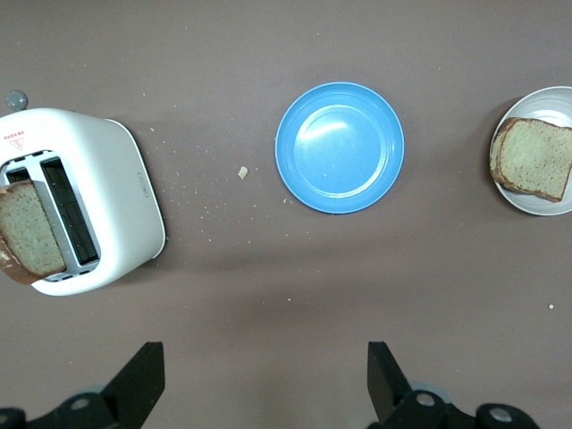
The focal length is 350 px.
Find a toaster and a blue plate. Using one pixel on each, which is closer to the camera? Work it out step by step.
Toaster: at (82, 160), depth ≈ 39.7 cm
Blue plate: at (340, 145), depth ≈ 54.2 cm
Compare the depths: 39.7 < 54.2
Answer: toaster
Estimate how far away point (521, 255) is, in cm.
57.8
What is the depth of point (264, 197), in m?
0.56
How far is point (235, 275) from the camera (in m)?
0.58
